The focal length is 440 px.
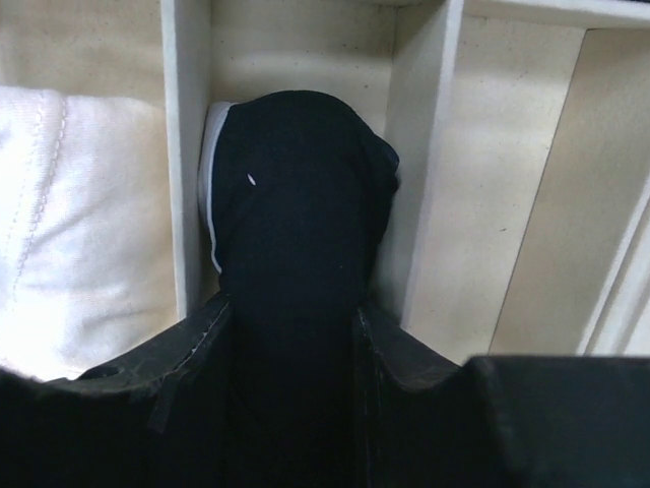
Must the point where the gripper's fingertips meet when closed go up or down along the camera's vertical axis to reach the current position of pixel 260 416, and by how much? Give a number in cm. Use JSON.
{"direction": "down", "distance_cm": 2.9}

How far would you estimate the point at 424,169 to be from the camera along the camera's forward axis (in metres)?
0.109

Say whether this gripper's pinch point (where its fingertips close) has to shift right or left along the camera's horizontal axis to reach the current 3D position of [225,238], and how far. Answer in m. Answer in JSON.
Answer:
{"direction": "left", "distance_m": 0.018}

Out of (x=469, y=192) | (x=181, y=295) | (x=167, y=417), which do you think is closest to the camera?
(x=167, y=417)

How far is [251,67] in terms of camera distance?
0.131 m

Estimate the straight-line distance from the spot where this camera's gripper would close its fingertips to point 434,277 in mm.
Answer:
55

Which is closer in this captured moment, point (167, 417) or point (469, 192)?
point (167, 417)

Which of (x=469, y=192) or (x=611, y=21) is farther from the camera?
(x=469, y=192)

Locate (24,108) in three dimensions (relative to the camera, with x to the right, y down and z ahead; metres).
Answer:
(-0.060, -0.027, 0.085)

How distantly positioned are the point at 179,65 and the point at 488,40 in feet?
0.310

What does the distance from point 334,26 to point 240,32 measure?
0.092ft

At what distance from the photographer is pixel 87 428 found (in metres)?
0.047

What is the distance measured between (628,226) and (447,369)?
2.99 inches

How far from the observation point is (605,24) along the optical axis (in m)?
0.116

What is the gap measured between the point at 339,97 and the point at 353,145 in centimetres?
2.3

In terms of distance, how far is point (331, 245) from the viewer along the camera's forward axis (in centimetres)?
11.8

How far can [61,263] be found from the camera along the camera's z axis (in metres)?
0.102

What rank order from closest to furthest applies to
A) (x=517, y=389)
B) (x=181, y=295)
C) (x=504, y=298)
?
(x=517, y=389) → (x=181, y=295) → (x=504, y=298)

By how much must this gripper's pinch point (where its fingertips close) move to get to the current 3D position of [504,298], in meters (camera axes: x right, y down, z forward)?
(0.081, 0.005, 0.026)

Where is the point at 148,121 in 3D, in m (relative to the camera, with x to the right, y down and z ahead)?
(-0.042, -0.029, 0.103)

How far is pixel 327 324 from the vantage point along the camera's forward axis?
117mm

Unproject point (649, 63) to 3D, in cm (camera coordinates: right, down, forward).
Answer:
(8.3, -4.6, 11.2)

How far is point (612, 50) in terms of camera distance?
0.407 ft

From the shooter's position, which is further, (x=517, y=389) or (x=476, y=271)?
(x=476, y=271)

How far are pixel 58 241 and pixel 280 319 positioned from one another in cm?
5.7

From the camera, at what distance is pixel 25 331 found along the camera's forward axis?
0.353 ft

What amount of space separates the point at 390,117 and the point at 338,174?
30mm
